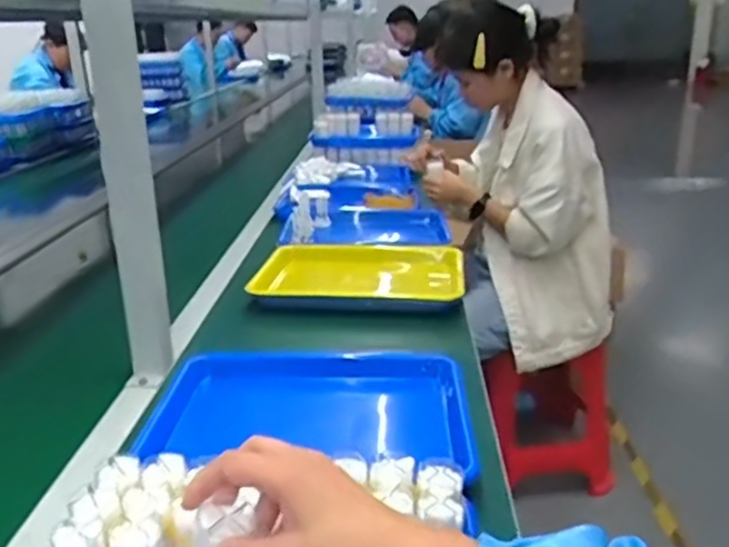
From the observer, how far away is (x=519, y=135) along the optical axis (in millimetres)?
1699

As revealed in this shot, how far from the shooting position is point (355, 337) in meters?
1.07

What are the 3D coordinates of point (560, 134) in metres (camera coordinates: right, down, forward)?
(0.455, -0.324, 1.610)

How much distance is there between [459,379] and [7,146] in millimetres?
2251

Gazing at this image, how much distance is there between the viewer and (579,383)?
1.98 meters

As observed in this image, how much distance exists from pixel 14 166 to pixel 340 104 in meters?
1.27

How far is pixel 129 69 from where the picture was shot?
0.80m

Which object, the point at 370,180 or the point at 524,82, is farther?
the point at 370,180

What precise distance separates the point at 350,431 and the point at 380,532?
20.93 inches

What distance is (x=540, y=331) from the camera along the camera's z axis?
1.73 metres

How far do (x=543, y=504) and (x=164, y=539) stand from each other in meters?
1.55

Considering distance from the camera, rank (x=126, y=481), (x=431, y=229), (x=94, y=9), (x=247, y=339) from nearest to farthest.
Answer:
1. (x=126, y=481)
2. (x=94, y=9)
3. (x=247, y=339)
4. (x=431, y=229)

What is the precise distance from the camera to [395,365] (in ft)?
2.86

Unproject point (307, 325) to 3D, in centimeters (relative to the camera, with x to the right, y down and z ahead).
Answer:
(-8.8, 8.1, 107.2)

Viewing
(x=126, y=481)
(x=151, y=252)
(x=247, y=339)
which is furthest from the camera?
(x=247, y=339)

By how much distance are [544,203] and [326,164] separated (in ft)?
2.52

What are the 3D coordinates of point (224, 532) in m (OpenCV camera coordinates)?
(-0.084, 0.155, 0.414)

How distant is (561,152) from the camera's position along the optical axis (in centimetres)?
159.1

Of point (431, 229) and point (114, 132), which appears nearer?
point (114, 132)

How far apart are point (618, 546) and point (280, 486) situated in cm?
18.8

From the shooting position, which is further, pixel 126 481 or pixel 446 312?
pixel 446 312

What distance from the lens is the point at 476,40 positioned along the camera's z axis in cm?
157.3

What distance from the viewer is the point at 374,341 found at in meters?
1.07
